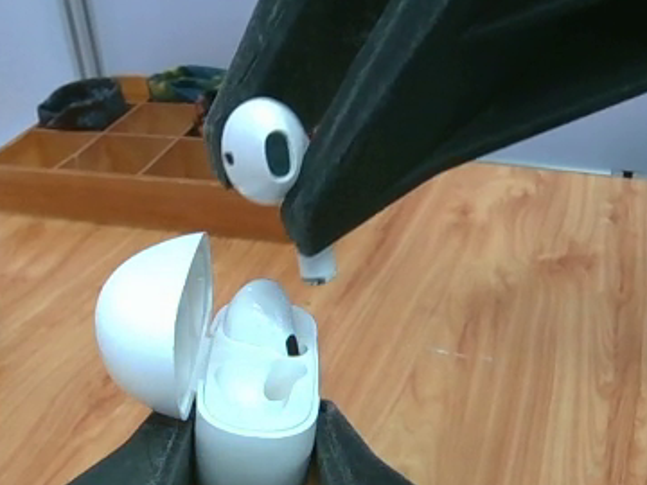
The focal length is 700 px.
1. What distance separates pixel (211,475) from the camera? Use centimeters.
~10.9 centimeters
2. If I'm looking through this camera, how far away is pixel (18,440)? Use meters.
~0.402 meters
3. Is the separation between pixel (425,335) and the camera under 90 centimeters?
yes
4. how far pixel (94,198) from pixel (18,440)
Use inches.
~10.7 inches
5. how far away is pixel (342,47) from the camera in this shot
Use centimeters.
~12.1 centimeters
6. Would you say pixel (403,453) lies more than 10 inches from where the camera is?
yes
